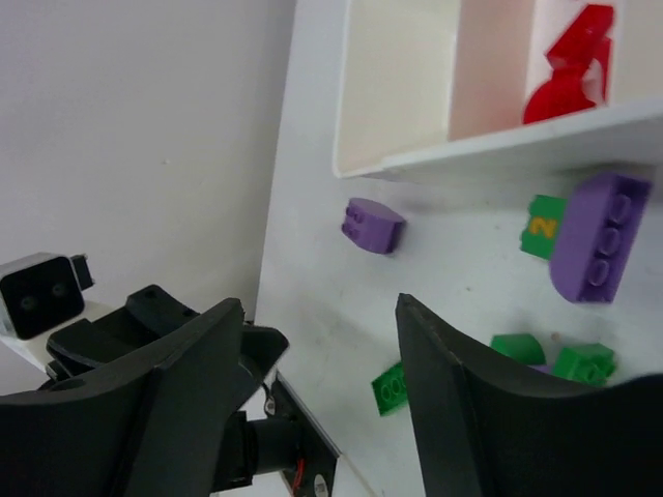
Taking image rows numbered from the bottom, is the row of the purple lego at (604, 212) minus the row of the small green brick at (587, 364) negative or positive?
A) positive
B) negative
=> A
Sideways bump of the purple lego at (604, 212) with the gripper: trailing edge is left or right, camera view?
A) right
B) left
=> B
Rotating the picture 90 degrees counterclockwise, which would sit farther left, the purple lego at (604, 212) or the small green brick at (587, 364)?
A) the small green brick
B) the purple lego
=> B
